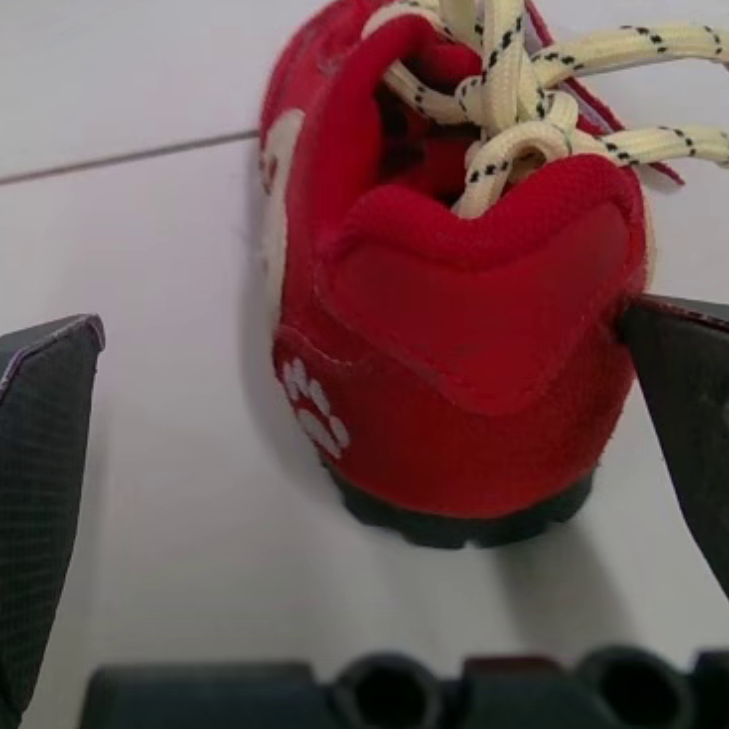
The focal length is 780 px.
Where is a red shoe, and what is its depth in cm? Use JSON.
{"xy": [447, 292], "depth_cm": 8.9}
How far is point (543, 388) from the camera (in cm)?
9.8
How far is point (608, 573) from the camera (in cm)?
10.9
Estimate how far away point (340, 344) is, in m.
0.105
